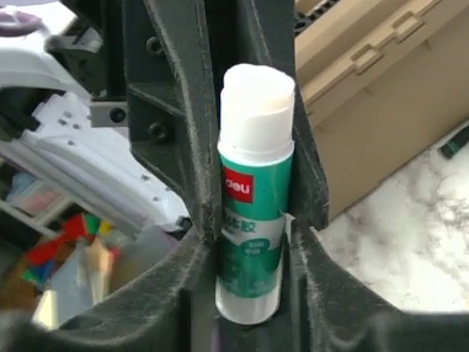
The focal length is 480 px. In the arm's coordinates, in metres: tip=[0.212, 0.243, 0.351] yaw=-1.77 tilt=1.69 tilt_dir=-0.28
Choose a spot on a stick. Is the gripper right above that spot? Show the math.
Stick: at (252, 213)
Spot straight below the gripper: (259, 229)
Error right in the image ≈ 0.013 m
Error up in the image ≈ -0.016 m (measured in the arm's xy plane; from this camera angle, the point appears above the landing spot)
Image right, in the arm's axes = (cos(yaw), sin(yaw)) = (cos(-1.77), sin(-1.77)) = (-0.198, -0.980)
Image up, in the arm's axes = (-sin(yaw), cos(yaw)) = (0.980, -0.198)
Move = error right · image right + error up · image up = 0.013 · (-0.198, -0.980) + (-0.016) · (0.980, -0.198) = (-0.018, -0.010) m
Goal = tip + move = (0.212, 0.243) + (-0.018, -0.010) = (0.194, 0.233) m
Distance to move = √((-0.018)² + (-0.010)²) = 0.021 m
Lined up (within 0.02 m)? 0.021 ≥ 0.02, so no
